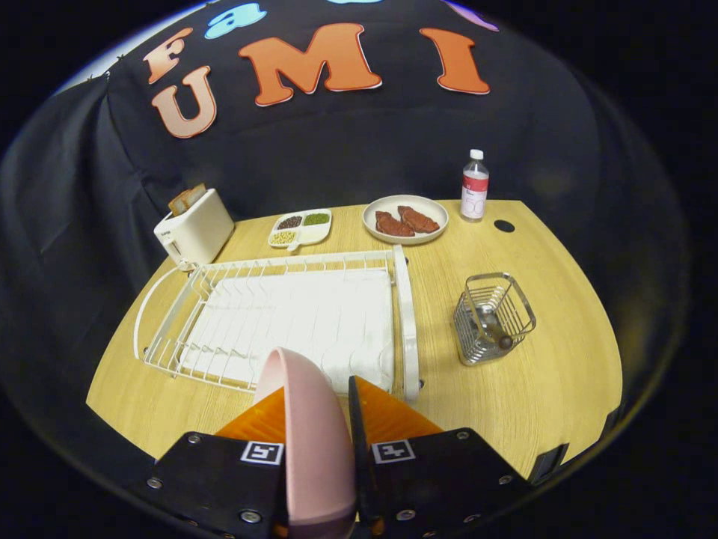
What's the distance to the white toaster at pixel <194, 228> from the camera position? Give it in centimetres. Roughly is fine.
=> 45 centimetres
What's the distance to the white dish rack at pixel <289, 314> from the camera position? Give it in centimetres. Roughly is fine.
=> 37 centimetres
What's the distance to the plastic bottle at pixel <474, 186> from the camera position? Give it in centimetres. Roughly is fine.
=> 47 centimetres
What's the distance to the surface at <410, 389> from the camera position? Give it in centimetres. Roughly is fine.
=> 18 centimetres
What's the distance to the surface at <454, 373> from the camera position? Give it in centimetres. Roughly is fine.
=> 27 centimetres
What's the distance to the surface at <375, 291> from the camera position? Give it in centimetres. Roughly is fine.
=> 39 centimetres
